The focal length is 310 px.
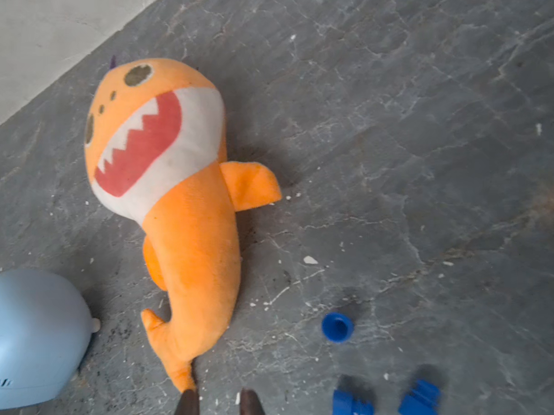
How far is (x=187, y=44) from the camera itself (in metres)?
0.328

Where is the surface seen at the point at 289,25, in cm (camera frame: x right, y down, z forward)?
(0.7, -14.5, 27.9)

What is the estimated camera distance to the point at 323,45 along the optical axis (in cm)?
26.0

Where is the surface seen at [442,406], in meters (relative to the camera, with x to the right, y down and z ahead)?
(0.082, 0.095, 0.168)

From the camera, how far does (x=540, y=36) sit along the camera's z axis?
0.205 m

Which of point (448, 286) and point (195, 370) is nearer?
point (448, 286)

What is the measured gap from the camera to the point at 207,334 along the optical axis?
0.643ft

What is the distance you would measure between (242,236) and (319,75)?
131mm

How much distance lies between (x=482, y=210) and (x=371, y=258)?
60 mm

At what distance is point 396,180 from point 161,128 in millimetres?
151

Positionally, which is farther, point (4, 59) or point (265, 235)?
point (4, 59)

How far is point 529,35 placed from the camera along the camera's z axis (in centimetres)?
20.7

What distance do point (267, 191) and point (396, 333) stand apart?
4.34 inches

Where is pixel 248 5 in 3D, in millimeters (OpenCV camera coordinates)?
(-30, -180, 307)

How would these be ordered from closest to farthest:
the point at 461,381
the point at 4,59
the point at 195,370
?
the point at 461,381 < the point at 195,370 < the point at 4,59

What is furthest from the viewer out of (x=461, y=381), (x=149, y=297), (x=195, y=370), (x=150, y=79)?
(x=149, y=297)

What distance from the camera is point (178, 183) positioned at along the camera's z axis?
0.607 feet

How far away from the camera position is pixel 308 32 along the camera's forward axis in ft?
0.881

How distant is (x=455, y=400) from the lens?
16.8 centimetres

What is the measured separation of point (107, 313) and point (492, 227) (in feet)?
0.986

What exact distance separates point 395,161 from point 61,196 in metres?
0.376

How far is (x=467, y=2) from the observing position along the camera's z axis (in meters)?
0.226

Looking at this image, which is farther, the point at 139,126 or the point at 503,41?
the point at 503,41
